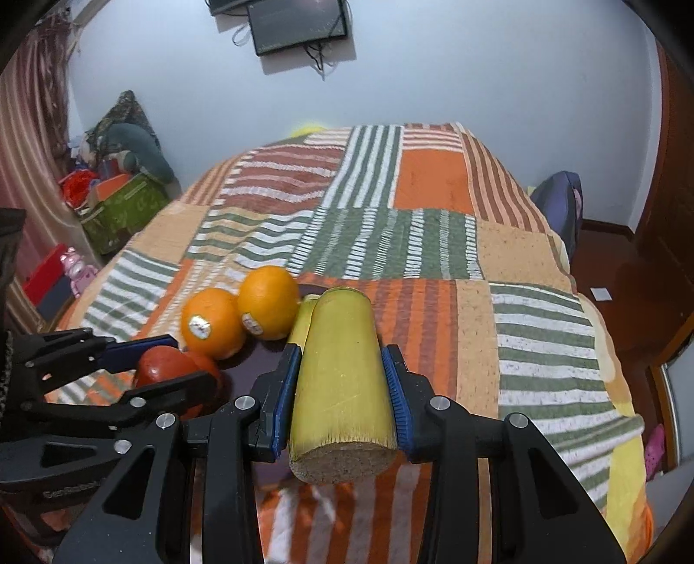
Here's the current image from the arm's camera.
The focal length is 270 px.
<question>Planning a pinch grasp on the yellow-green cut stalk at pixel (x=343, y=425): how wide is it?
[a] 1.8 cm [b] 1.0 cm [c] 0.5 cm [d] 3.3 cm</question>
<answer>d</answer>
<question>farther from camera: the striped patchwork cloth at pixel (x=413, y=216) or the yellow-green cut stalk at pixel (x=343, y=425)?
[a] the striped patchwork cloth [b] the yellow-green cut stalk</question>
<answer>a</answer>
